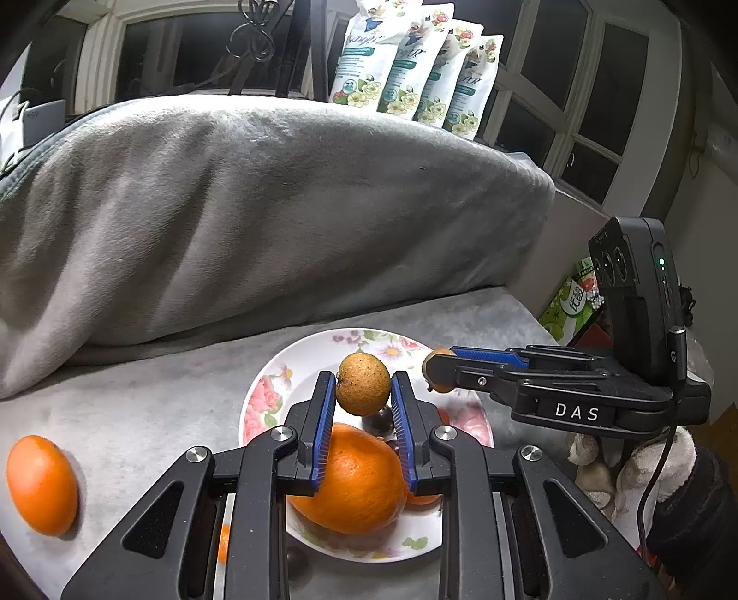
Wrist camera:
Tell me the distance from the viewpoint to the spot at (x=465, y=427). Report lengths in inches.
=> Depth: 8 inches.
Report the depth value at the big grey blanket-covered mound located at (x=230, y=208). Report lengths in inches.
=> Close to 6 inches.
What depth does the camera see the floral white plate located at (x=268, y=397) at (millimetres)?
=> Roughly 181 millimetres from the viewpoint.
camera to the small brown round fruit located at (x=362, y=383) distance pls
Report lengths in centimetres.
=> The depth is 12 centimetres.
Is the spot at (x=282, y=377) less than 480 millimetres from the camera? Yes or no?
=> Yes
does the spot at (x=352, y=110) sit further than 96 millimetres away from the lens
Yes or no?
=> Yes
